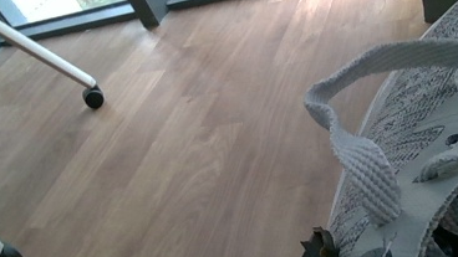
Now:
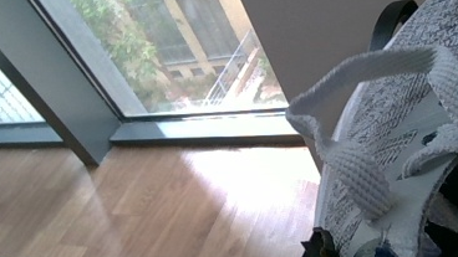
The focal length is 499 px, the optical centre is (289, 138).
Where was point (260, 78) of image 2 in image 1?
hidden
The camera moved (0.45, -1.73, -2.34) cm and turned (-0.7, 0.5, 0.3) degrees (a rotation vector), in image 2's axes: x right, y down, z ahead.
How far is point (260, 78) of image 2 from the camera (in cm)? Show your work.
Match in image 1: hidden, so can't triangulate
Depth by eye: about 133.7 cm
